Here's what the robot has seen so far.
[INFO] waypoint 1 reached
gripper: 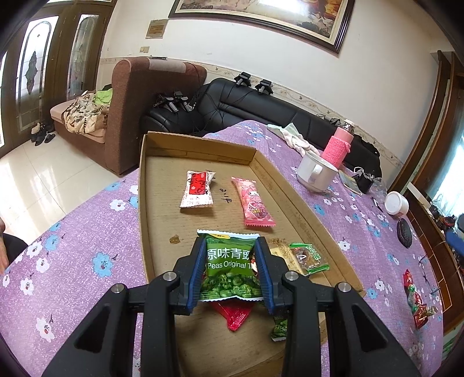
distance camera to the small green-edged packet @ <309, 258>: 7.3 inches.
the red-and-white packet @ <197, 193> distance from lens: 8.1 inches.
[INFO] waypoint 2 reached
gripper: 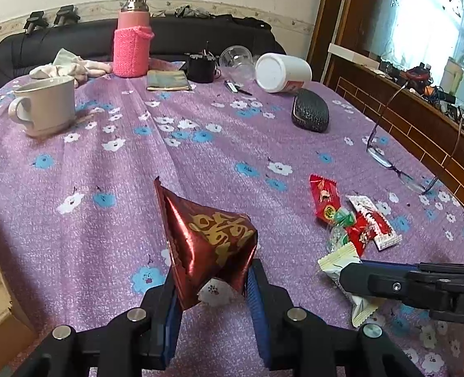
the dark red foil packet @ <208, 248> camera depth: 3.7 inches.
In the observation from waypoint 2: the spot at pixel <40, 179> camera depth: 7.8 inches.
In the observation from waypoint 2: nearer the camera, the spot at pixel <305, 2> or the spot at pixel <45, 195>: The spot at pixel <45, 195>.
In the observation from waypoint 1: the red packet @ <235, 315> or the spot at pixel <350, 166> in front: The red packet @ <235, 315>.
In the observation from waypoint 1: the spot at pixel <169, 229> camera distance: 6.8 inches.
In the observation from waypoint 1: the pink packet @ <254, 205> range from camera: 8.5 inches.
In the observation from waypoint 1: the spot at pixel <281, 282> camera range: 2.9 inches.
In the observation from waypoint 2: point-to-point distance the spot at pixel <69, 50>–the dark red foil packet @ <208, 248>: 59.6 inches.
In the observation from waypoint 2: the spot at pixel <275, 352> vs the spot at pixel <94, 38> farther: The spot at pixel <94, 38>.
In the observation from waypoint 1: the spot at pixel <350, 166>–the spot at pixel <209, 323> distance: 65.6 inches.
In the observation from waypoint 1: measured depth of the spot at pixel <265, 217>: 8.4 inches.
